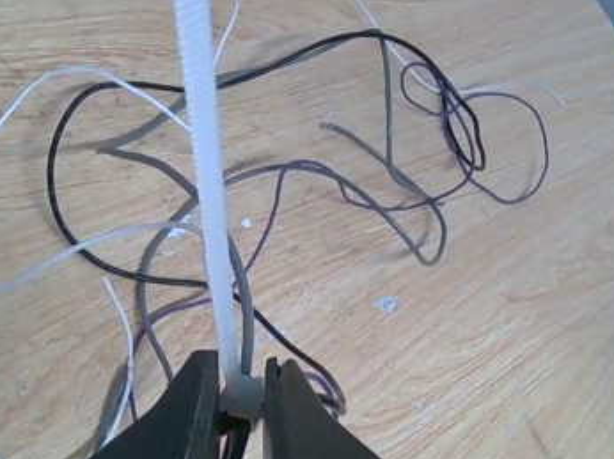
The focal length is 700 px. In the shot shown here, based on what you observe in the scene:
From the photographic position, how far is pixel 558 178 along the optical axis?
1.655 feet

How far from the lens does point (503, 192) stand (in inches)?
18.08

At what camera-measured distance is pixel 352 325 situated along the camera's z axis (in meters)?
0.339

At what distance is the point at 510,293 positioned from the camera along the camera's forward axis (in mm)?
423

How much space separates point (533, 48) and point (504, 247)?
0.197 meters

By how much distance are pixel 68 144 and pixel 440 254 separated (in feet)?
0.699

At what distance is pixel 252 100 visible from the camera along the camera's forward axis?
363mm

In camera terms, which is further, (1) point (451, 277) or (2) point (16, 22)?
(1) point (451, 277)

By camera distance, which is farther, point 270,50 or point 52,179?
point 270,50

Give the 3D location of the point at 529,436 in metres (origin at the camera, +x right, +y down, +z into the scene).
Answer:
(0.121, 0.113, 0.381)

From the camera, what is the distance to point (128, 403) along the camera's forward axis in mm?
256

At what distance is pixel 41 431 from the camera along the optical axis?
0.765ft

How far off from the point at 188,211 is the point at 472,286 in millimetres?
179

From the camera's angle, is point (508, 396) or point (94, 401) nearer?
point (94, 401)

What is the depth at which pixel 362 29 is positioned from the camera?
443 millimetres

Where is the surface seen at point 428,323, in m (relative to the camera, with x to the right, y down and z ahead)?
(0.064, 0.050, 0.371)

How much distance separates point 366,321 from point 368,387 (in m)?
0.034

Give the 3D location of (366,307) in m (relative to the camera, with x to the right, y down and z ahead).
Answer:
(0.029, 0.039, 0.350)

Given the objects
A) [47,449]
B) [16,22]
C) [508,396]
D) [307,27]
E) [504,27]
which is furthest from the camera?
[504,27]

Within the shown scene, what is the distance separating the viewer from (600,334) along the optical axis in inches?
18.10

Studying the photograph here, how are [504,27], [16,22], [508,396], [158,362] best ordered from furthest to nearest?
[504,27]
[508,396]
[16,22]
[158,362]

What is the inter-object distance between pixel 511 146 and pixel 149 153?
273mm

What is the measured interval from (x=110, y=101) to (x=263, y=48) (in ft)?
0.346
